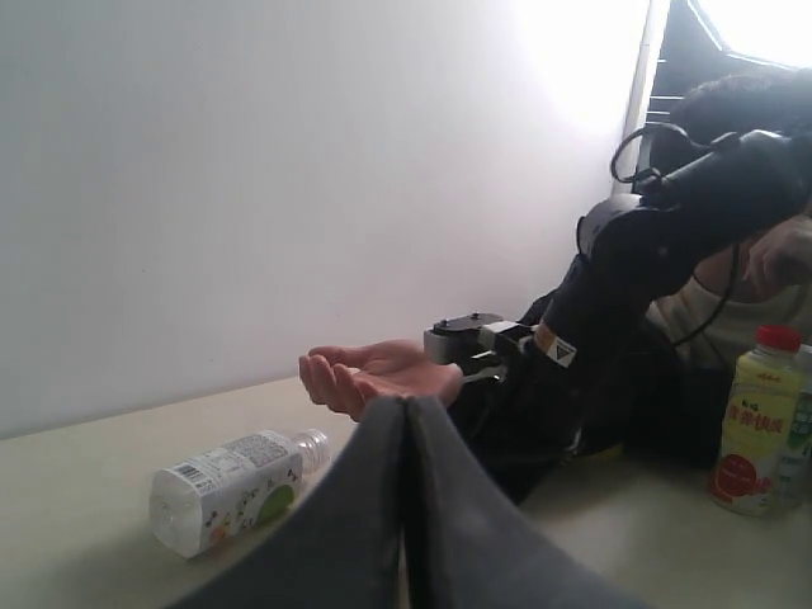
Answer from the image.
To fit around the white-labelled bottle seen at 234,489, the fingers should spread 7.1 cm.
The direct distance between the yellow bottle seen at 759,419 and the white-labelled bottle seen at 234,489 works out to 50.1 cm.
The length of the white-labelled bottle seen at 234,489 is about 17.4 cm.
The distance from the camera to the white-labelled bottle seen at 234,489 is 50.0 cm.
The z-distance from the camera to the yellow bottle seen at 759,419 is 62.2 cm.
